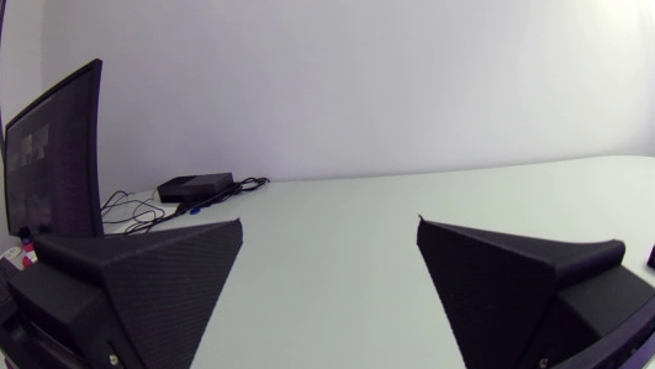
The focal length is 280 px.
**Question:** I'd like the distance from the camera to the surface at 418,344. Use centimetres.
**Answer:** 25.0 centimetres

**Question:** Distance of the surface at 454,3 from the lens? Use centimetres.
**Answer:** 57.9 centimetres

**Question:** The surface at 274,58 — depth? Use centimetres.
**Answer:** 74.5 centimetres

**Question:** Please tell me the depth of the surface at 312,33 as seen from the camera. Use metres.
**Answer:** 0.697 metres

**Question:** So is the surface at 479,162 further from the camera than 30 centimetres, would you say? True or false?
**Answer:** true

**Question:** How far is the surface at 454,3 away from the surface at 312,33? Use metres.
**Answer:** 0.409 metres

